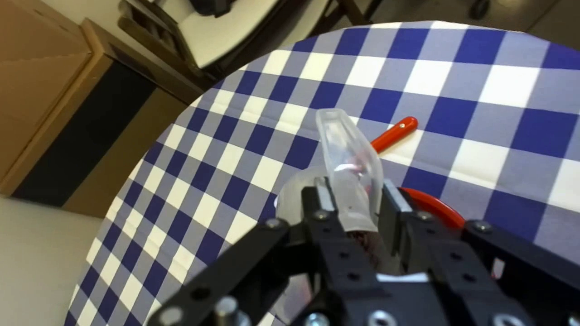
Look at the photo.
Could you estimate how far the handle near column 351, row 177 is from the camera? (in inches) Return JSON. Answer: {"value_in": 6.9}
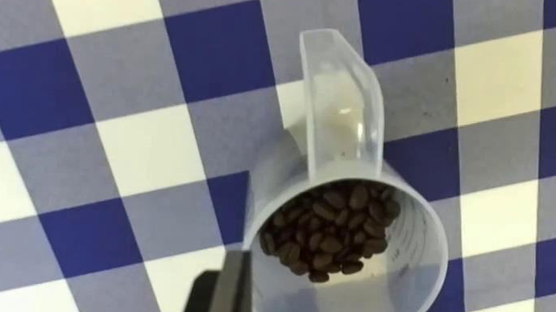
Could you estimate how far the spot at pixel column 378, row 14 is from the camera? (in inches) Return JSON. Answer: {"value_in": 11.2}
